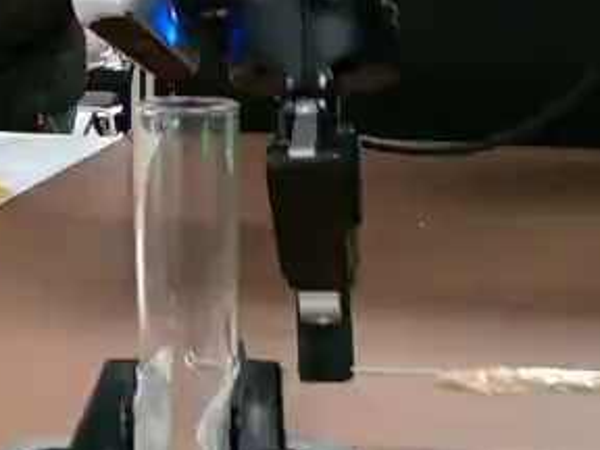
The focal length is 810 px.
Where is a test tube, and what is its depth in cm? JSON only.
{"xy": [184, 140], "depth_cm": 14.5}
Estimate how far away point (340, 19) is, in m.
0.267
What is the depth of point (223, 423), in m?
0.154
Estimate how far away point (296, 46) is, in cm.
26.7
